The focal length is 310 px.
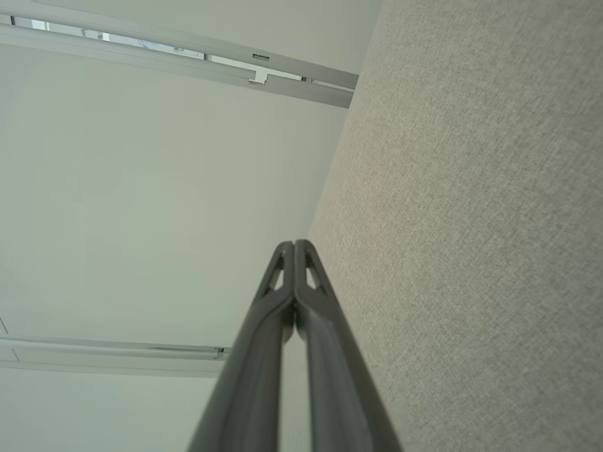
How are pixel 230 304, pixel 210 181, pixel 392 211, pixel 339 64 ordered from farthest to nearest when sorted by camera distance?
pixel 230 304
pixel 210 181
pixel 339 64
pixel 392 211

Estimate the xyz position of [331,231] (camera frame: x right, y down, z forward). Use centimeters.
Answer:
(3.8, 0.7, 40.1)

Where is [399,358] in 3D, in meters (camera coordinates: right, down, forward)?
(0.072, 0.099, 0.235)

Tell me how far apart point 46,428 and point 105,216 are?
2.278 feet

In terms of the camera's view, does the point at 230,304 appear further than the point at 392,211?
Yes

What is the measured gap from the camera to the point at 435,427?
7.76 inches

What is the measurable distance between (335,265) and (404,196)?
0.15 meters

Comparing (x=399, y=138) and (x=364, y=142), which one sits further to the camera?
(x=364, y=142)

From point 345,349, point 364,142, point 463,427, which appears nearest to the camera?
point 345,349

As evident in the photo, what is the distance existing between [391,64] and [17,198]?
3.229 feet

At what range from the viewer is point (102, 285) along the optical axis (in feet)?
3.19

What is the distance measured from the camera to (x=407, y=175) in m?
0.25

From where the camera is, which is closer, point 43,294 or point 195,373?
point 43,294

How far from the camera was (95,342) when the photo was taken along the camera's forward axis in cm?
112.6

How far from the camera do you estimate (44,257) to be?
2.925 feet

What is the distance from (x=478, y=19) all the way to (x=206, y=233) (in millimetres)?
822

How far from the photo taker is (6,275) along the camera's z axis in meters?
0.91

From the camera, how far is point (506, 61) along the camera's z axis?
16.9 centimetres

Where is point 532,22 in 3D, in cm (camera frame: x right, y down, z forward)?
(11.6, -10.2, 15.5)

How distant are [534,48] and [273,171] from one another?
68.4cm

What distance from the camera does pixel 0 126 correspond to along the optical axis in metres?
0.67

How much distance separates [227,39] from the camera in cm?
63.1
